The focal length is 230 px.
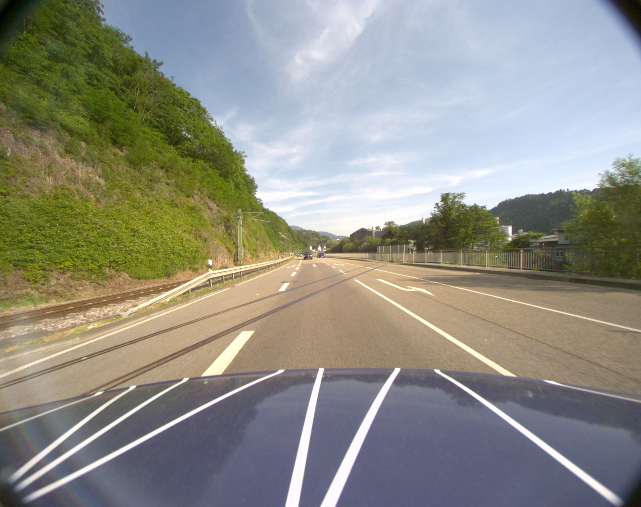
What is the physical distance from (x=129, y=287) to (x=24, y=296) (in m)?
4.24

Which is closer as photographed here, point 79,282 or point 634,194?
point 634,194

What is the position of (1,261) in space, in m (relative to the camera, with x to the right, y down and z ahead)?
(-12.90, 0.24, 9.06)

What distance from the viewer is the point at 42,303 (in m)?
9.14

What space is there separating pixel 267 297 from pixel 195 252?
1630 centimetres

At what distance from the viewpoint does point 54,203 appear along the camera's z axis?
1335 centimetres

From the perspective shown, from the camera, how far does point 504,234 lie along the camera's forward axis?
52.1 m

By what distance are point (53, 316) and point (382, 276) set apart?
13.9 meters

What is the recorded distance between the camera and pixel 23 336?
5302 millimetres

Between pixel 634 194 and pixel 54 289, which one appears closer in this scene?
pixel 634 194

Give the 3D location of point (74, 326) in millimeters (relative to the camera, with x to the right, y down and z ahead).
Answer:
(-6579, 1870, 5988)

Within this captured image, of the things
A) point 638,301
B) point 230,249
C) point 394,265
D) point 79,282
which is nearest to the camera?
point 638,301

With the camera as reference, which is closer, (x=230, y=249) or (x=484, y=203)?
(x=230, y=249)

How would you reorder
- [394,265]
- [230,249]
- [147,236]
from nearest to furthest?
[147,236]
[394,265]
[230,249]

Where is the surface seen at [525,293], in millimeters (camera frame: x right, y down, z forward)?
(6542, 1216, 7212)

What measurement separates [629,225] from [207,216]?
1304 inches

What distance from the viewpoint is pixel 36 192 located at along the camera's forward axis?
13.0 m

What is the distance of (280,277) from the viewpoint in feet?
51.9

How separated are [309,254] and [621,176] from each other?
44156 mm

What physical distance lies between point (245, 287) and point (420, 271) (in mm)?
11197

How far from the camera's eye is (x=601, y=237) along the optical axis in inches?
406

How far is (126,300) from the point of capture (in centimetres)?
887

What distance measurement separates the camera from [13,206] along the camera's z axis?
37.7ft
